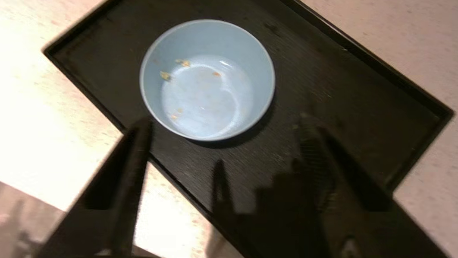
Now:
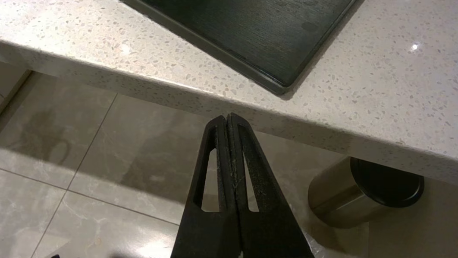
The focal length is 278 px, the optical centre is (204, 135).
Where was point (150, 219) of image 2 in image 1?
hidden
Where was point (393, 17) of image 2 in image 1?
[422, 209]
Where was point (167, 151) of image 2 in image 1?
hidden
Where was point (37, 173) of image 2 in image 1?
hidden
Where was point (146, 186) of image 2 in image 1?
hidden
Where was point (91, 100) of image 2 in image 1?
hidden
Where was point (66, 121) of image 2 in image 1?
hidden
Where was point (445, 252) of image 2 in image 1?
out of view
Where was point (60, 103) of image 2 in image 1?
hidden
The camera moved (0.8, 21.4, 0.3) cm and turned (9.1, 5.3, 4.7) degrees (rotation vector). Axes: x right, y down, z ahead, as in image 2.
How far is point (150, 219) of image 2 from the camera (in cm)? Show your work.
Same point in image 1: hidden, so can't triangulate
Estimated depth ≈ 98.4 cm
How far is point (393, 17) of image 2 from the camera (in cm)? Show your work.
Same point in image 1: (422, 209)
Lens distortion: small
With the camera's turn undone = (422, 209) rotated by (-9.1, -5.3, -4.7) degrees = (399, 235)
Disparity in y = 235 − 17 = 218 px
Pixels from centre = 235 − 135 = 100 px
Depth = (focal length × move down − pixels from centre × move ahead) / disparity = (278 × 21.4 − 100 × 0.3) / 218 = (5949.2 − 30) / 218 = 5919.2 / 218 = 27.2 cm
